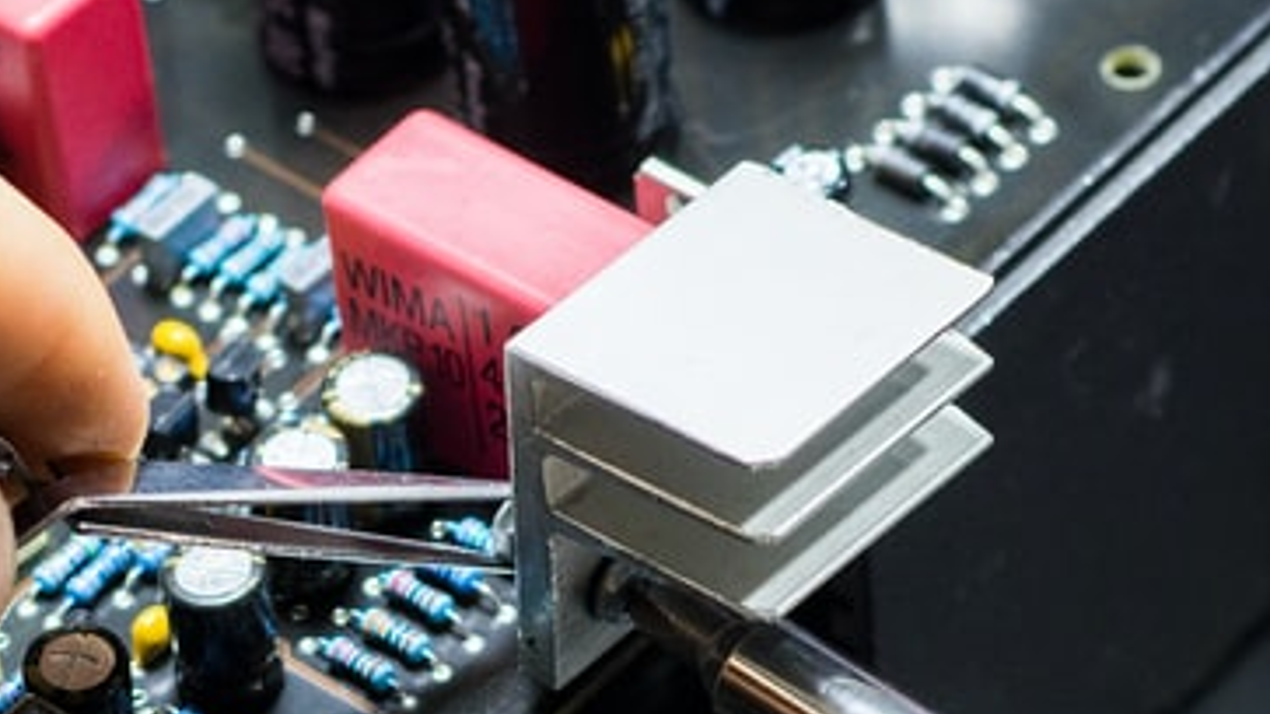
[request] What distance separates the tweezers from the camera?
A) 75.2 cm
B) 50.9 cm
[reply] B
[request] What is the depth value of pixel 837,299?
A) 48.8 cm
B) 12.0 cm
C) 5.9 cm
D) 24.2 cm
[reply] A
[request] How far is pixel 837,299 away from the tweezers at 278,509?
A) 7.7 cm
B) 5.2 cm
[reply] B
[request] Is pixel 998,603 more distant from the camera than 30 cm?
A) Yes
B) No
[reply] A
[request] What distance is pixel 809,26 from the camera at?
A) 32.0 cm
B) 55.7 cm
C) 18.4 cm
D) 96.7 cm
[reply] B
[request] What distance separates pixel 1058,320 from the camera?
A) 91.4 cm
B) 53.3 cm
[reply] B
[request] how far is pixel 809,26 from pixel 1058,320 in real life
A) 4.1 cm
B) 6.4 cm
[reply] A
